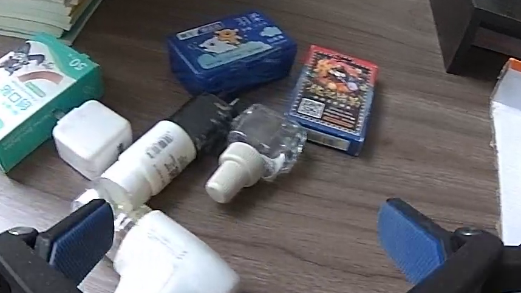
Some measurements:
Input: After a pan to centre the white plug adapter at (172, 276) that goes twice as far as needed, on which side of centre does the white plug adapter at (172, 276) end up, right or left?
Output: right
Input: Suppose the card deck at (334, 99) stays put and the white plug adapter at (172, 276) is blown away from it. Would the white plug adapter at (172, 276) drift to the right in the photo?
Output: no
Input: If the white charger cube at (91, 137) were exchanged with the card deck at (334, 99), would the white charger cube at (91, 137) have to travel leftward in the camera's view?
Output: no
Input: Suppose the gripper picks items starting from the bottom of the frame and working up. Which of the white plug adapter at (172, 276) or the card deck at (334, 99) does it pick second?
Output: the card deck
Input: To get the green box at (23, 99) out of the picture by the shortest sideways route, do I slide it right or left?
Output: left
